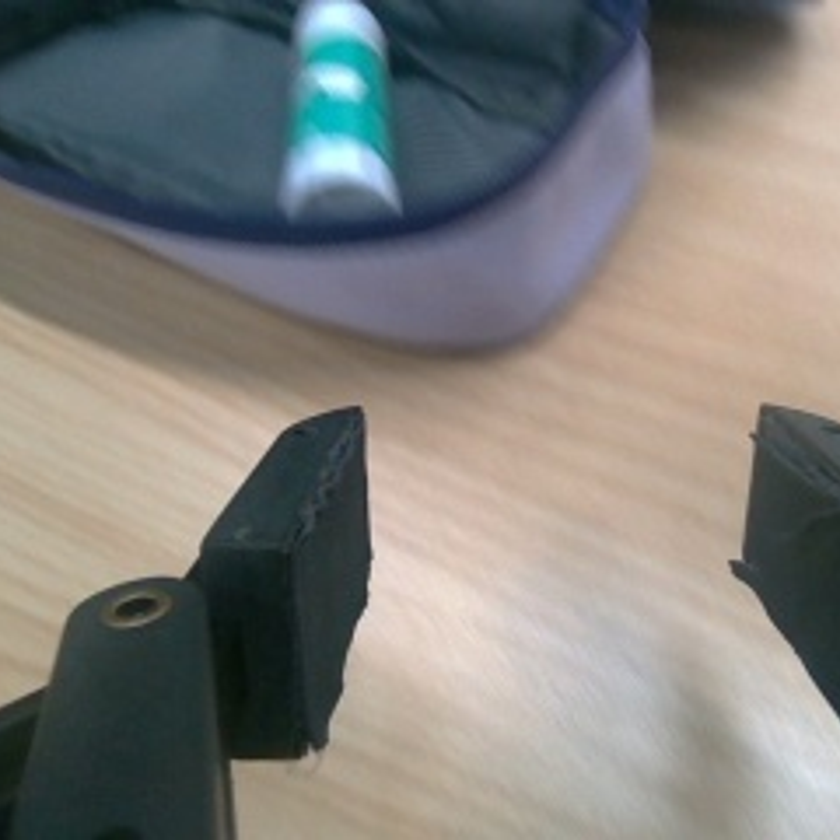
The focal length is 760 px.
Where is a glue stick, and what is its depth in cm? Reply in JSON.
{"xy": [341, 155], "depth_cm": 16.2}
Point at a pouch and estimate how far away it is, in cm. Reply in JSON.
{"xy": [106, 99], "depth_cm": 23.3}
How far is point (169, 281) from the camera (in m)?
0.195
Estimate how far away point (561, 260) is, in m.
0.169
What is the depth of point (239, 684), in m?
0.070
